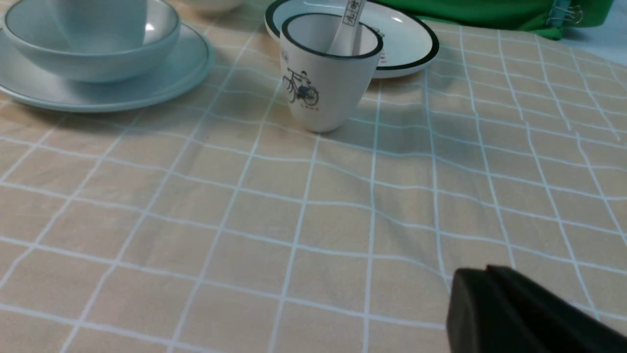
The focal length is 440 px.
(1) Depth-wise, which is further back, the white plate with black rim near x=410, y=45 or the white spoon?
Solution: the white plate with black rim
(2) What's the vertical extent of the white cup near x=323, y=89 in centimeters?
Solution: 7.6 cm
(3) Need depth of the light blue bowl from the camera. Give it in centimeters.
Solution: 35.0 cm
